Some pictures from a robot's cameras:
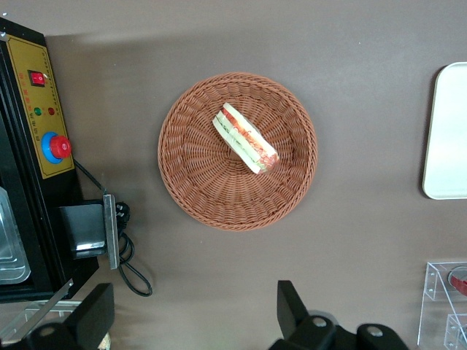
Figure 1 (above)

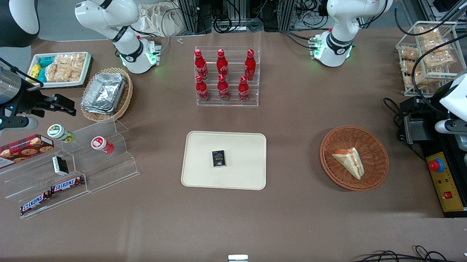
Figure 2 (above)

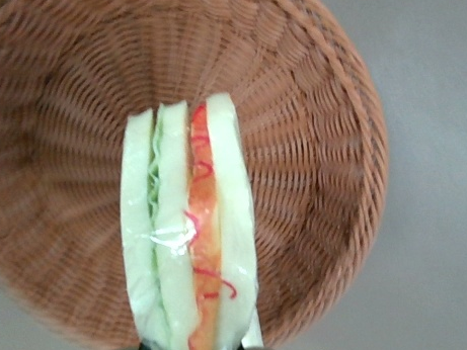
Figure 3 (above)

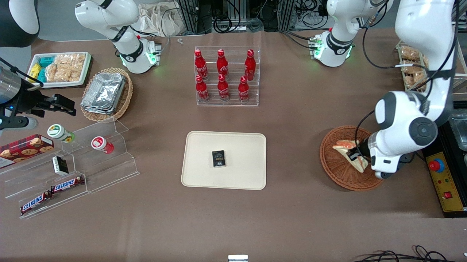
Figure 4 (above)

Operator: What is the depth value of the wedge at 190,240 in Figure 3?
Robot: 150 mm
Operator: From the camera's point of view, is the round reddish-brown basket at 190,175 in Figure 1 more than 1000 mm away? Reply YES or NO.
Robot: NO
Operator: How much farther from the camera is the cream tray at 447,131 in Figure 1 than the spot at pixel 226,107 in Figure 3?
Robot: 379 mm
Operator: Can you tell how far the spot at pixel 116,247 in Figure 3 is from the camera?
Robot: 319 mm
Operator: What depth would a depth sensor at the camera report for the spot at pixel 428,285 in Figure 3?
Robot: 322 mm
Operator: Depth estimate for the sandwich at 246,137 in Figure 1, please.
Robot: 468 mm
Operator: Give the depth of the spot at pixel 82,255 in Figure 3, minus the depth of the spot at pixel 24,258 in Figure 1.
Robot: -185 mm
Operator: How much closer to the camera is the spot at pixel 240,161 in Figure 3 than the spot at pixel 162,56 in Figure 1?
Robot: 367 mm
